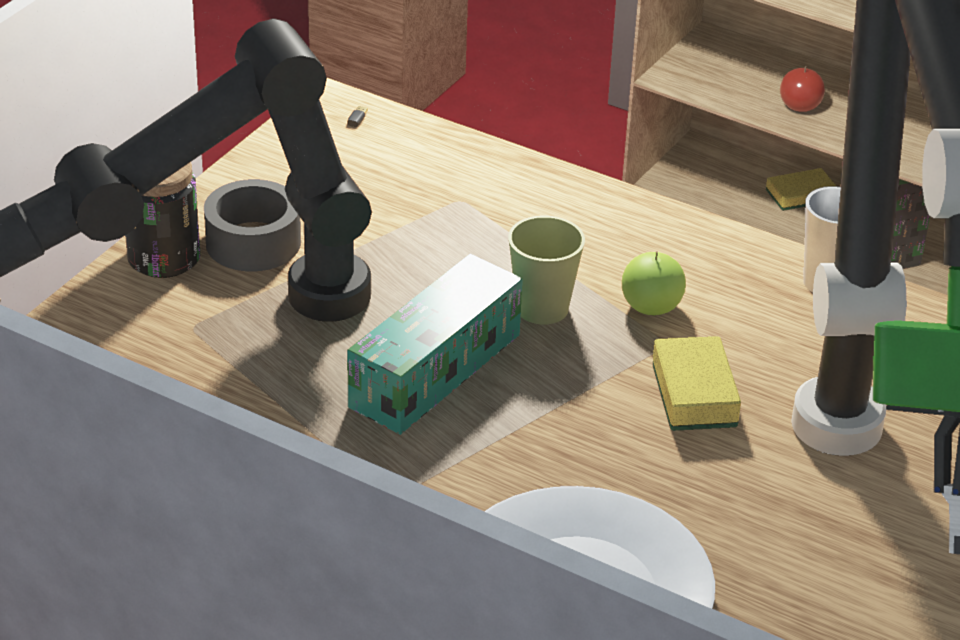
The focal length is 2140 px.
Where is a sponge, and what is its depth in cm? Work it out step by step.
Location: (696, 383)
Edge pixels: (658, 385), (734, 381)
Size in pixels = √((734 − 658)² + (385 − 381)²) = 76 px
Physical size ≈ 7.4 cm
Distance = focal length × physical size ÷ size in pixels = 2140 × 7.4 ÷ 76 = 208.4 cm
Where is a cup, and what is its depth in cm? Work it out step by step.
Location: (546, 265)
Edge pixels: (546, 216), (546, 323)
Size in pixels = 323 − 216 = 107 px
Physical size ≈ 11.0 cm
Distance = focal length × physical size ÷ size in pixels = 2140 × 11.0 ÷ 107 = 220.0 cm
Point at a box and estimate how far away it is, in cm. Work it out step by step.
Location: (433, 343)
Edge pixels: (352, 409), (514, 275)
Size in pixels = √((514 − 352)² + (409 − 275)²) = 210 px
Physical size ≈ 21.5 cm
Distance = focal length × physical size ÷ size in pixels = 2140 × 21.5 ÷ 210 = 219.1 cm
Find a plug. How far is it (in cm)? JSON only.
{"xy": [357, 116], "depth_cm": 249.2}
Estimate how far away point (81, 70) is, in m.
2.485
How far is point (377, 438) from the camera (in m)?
2.068
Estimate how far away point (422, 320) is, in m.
2.093
